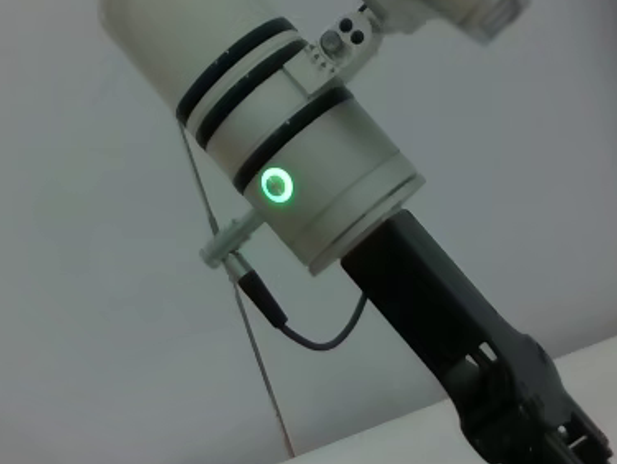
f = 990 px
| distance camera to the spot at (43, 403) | 79.2 cm |
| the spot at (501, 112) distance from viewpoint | 83.5 cm |
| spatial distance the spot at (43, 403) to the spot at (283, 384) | 19.7 cm |
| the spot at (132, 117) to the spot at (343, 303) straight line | 22.9 cm |
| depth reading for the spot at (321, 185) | 39.5 cm |
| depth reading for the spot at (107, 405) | 80.1 cm |
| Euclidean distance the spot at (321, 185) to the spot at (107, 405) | 46.8 cm |
